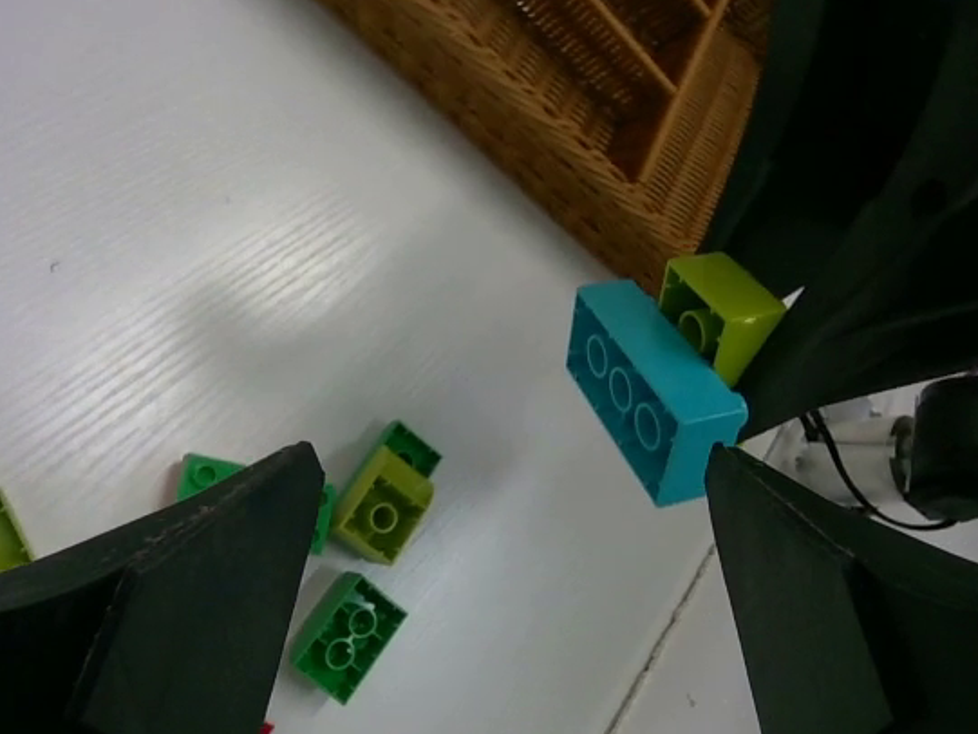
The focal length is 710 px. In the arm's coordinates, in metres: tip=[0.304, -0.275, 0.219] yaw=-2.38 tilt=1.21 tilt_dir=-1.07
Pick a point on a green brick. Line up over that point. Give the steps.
Green brick: at (340, 644)
Where the gripper would land: (257, 515)
Offset right in the picture ≈ 0.038 m
Offset up in the picture ≈ -0.057 m
Picture right, in the arm's axes = (cos(yaw), sin(yaw)) = (cos(-2.38), sin(-2.38)) = (-0.724, -0.690)
Picture up, in the arm's axes = (-sin(yaw), cos(yaw)) = (0.690, -0.724)
Move = offset right × picture right + offset up × picture up = 0.038 × (-0.724, -0.690) + (-0.057) × (0.690, -0.724) = (-0.067, 0.015) m
Target = tip + move = (0.304, -0.275) + (-0.067, 0.015) = (0.237, -0.260) m
Length of the move = √((-0.067)² + 0.015²) = 0.069 m
Lined up to begin with (within 0.02 m)? 0.069 ≥ 0.02, so no
